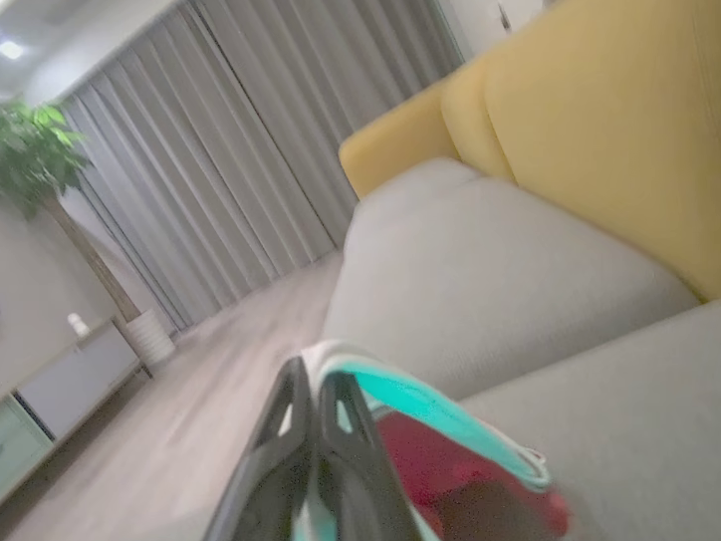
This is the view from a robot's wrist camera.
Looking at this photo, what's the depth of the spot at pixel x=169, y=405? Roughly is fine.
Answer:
2.3 metres
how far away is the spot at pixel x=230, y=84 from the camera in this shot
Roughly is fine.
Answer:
3.7 metres
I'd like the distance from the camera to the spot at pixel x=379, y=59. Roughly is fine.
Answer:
3.6 metres
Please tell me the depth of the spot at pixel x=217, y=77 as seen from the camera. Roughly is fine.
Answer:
3.7 metres
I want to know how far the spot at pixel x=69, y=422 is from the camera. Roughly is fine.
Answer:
2.3 metres
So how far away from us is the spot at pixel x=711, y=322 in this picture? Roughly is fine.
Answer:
0.5 metres
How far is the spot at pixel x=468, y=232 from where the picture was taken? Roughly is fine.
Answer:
1.1 metres
